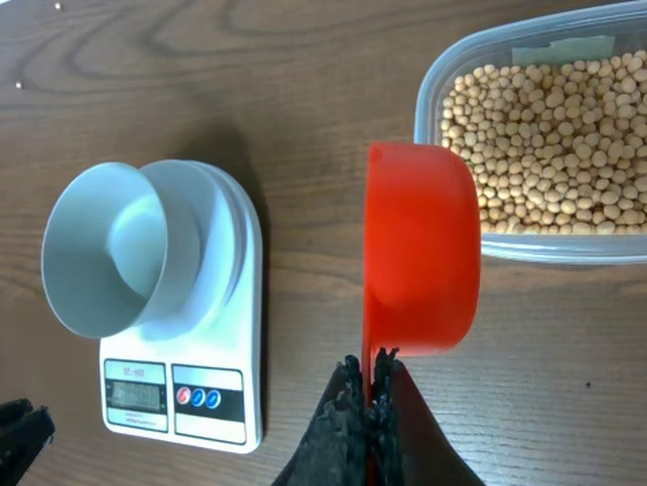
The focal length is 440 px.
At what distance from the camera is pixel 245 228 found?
0.329 meters

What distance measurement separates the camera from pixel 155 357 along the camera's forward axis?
14.04 inches

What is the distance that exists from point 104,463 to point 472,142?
404mm

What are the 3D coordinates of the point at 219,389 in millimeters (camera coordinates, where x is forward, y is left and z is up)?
(329, 76, -108)

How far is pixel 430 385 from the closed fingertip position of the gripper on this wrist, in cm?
20.5

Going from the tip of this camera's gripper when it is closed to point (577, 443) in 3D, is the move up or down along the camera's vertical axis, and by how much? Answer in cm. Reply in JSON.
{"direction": "down", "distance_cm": 8.1}

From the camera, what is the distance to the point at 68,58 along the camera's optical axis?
1.589 feet

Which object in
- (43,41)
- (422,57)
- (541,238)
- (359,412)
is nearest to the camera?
(359,412)

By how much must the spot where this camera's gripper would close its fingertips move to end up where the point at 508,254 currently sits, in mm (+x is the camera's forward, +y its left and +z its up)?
(111, -83, 29)

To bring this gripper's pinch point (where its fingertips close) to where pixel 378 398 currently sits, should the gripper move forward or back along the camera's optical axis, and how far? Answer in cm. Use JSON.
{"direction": "back", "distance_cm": 1.7}

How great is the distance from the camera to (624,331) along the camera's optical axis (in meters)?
0.236

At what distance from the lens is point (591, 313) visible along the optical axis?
0.244 meters

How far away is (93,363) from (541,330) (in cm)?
38.2

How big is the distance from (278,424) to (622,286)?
24.8 centimetres

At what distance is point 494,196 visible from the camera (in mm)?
223

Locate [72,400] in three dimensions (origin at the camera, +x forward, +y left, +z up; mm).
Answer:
(423, 232, -146)

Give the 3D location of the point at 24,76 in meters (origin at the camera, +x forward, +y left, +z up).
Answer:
(0.515, 0.334, 0.188)

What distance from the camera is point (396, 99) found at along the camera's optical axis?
1.026ft

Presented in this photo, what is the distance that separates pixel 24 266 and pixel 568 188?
1.670ft

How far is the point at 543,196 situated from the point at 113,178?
0.925ft

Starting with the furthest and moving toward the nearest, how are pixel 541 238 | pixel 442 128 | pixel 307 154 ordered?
pixel 307 154, pixel 442 128, pixel 541 238

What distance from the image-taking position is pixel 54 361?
440 mm

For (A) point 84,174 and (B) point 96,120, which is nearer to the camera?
(A) point 84,174

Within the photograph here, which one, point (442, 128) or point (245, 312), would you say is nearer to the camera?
point (442, 128)

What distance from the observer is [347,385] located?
0.278 ft

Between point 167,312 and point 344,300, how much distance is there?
0.403 ft

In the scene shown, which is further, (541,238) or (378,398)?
(541,238)
